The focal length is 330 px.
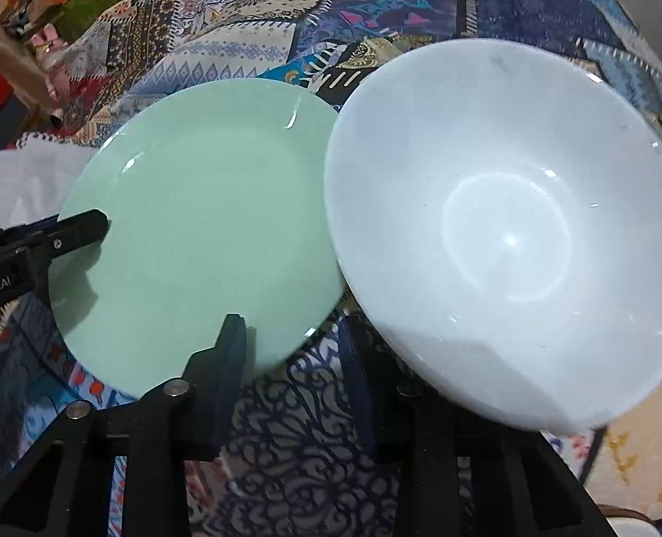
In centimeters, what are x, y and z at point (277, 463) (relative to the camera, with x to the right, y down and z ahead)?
(-1.7, 7.1, 10.3)

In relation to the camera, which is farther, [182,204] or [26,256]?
[182,204]

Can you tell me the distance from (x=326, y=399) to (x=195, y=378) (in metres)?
0.051

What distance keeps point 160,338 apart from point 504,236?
0.475ft

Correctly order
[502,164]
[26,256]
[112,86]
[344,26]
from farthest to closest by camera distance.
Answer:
1. [112,86]
2. [344,26]
3. [502,164]
4. [26,256]

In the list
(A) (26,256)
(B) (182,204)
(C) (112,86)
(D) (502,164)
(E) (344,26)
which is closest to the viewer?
(A) (26,256)

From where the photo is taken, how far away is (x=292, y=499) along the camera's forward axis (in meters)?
0.095

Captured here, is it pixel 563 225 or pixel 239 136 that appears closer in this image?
pixel 563 225

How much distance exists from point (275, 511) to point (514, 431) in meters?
0.083

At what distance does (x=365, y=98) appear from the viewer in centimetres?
10.0

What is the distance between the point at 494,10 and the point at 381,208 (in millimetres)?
379

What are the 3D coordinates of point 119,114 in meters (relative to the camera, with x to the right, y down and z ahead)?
(-0.257, -0.189, 0.315)

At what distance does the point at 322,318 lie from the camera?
0.115 metres

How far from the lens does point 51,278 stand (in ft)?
0.425

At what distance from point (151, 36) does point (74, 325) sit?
67.4cm

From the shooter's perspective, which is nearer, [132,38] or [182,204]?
[182,204]

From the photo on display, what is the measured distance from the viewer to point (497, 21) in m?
0.263

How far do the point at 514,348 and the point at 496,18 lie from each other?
1.233ft

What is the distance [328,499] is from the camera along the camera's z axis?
91mm

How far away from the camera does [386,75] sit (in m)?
0.102

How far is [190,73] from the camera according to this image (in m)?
0.301

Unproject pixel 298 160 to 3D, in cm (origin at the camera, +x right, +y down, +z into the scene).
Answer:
(-1.4, -5.0, 14.7)

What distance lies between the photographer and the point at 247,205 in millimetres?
145
